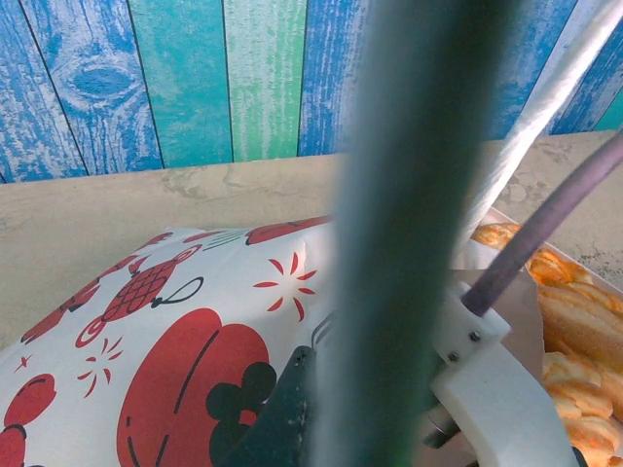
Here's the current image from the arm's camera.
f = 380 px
Point column 125, row 210 appears at a camera distance of 44.5 centimetres.
Between point column 216, row 172 and point column 98, row 80, the one more in the foreground is point column 98, row 80.
A straight line from point column 131, row 110 to point column 208, row 35 would be 13.0 centimetres long.
Going straight from point column 125, row 210 to point column 129, row 233 covers 4.0 centimetres.
